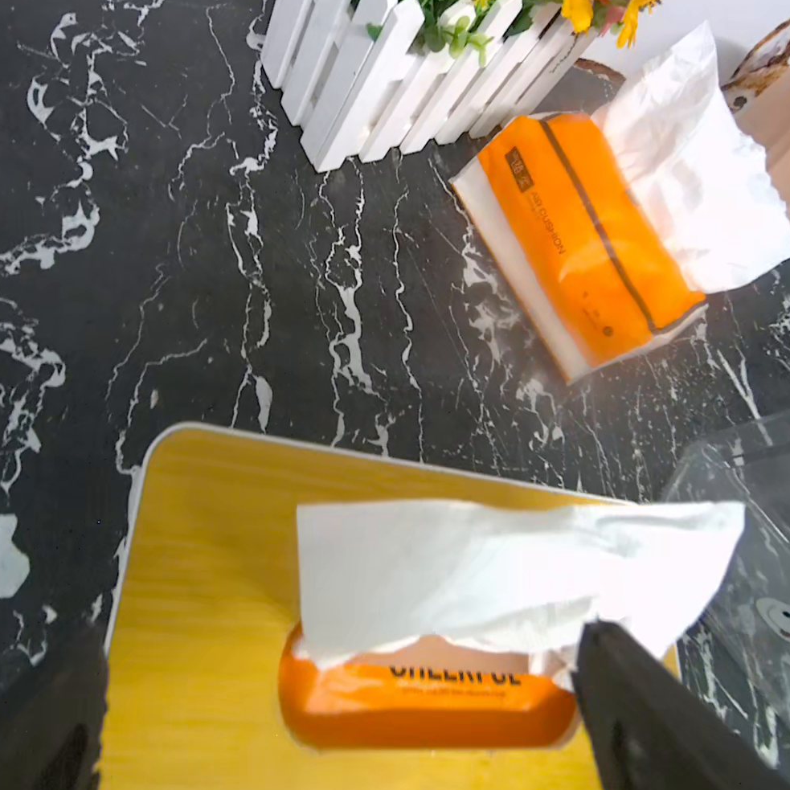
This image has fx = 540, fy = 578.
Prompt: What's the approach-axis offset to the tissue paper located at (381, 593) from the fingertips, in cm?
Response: 3.0 cm.

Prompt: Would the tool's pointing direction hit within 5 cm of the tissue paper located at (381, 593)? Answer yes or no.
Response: Yes.

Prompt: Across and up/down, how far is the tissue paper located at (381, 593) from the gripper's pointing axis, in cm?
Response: Right by 0.7 cm; down by 2.2 cm.

